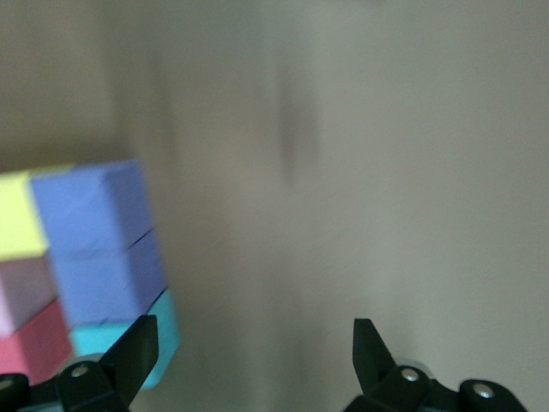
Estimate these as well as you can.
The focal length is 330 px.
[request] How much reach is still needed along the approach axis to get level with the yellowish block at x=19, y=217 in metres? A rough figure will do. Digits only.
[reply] 0.09
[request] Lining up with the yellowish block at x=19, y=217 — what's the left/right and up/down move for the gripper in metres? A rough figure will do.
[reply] 0.18 left, then 0.05 up
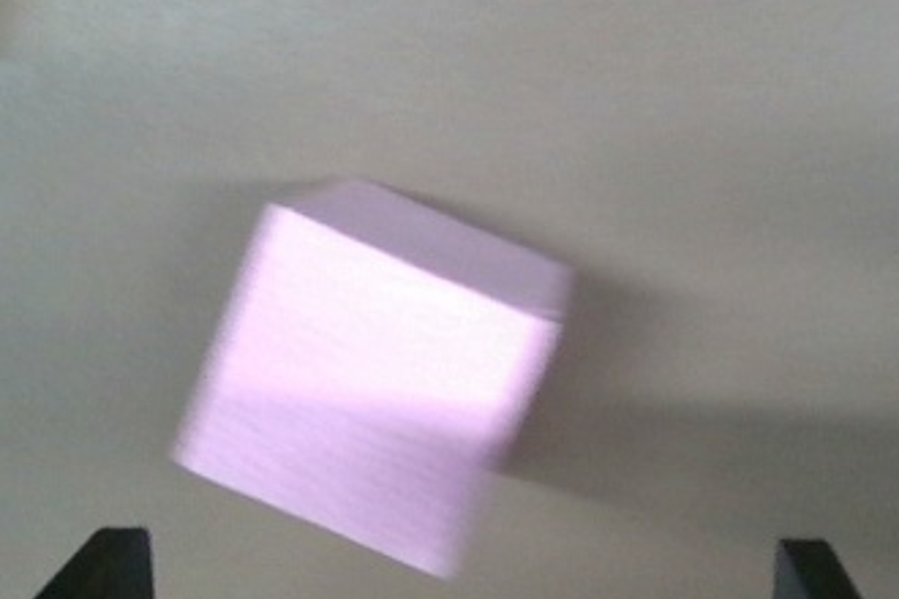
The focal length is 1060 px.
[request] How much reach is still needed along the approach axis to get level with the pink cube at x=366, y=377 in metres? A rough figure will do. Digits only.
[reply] 0.05
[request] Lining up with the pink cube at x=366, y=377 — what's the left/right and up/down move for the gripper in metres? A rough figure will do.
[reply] 0.02 left, then 0.02 up
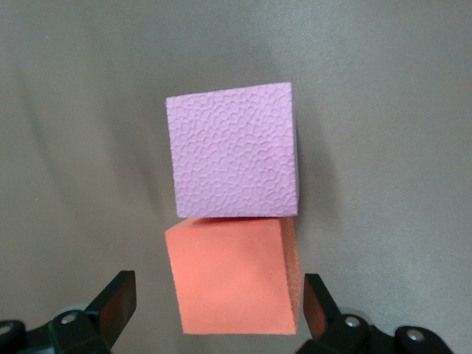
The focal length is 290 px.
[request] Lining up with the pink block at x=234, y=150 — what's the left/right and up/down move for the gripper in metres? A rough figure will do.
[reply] 0.01 right, then 0.08 up
